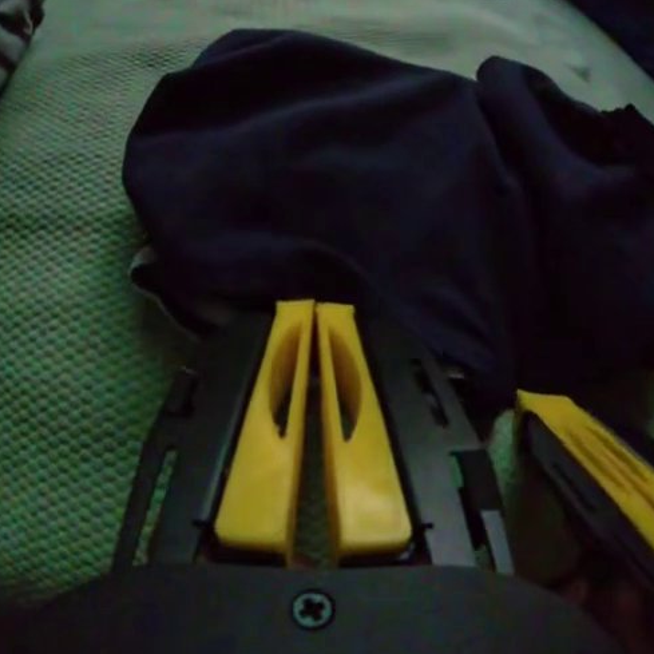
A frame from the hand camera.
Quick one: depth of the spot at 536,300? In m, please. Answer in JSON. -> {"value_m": 0.306}
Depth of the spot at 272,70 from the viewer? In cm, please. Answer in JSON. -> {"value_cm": 30.9}
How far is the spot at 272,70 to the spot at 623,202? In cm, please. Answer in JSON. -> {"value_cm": 38.4}
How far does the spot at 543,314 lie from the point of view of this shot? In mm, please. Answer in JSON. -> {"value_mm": 305}
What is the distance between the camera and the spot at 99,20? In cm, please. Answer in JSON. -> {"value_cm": 37.5}
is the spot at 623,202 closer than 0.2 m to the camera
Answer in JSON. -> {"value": false}
